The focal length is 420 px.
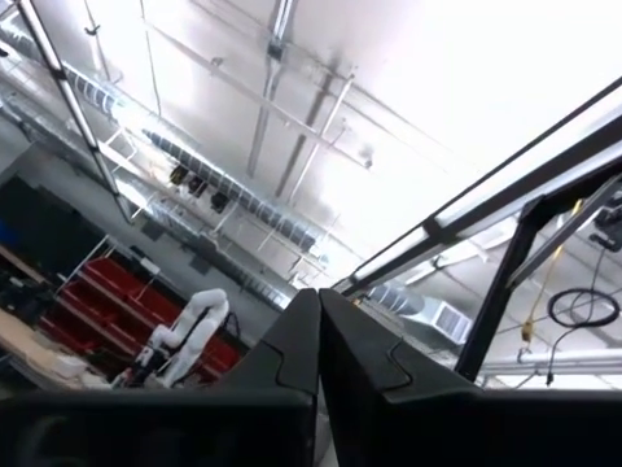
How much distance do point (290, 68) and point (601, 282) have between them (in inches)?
100.51

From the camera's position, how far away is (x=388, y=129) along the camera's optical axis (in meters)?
2.73

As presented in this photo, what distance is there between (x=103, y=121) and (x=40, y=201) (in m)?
1.10

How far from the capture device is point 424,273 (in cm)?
385.1

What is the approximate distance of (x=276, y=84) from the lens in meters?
2.93

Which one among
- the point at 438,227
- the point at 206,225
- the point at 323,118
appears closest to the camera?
the point at 438,227

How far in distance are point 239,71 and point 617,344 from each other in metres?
3.43

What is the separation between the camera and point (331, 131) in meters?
3.04

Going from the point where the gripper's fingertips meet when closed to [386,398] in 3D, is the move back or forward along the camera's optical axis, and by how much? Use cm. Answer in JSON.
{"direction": "back", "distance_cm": 5.2}

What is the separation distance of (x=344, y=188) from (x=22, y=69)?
3.50 metres

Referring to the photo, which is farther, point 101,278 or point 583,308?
point 101,278

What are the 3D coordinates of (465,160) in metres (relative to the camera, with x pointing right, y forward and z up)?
(0.930, 2.608, 0.442)

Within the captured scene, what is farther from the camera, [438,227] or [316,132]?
[316,132]

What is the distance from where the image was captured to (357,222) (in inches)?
146.71

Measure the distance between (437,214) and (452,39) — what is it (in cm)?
86.0

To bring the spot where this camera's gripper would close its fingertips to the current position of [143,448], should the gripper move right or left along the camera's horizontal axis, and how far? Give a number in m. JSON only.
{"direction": "left", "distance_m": 0.016}

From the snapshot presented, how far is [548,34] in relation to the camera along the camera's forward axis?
1.87m

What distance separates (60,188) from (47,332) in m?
1.88

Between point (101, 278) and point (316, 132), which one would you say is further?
point (101, 278)

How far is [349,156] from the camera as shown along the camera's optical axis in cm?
304.9

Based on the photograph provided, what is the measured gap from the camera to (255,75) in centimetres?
295.8

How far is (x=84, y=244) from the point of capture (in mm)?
4243

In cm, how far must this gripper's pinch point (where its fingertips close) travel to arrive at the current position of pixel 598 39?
220.9

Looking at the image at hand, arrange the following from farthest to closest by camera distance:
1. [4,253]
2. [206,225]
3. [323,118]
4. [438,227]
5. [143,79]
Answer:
[206,225] → [143,79] → [4,253] → [323,118] → [438,227]

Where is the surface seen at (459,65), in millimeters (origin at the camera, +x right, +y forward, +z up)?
(746, 2180, 849)

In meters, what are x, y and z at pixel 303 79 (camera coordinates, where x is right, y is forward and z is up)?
(-0.052, 2.776, 1.012)

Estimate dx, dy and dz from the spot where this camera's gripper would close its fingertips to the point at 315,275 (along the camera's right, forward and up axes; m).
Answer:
(0.040, 4.682, -0.459)
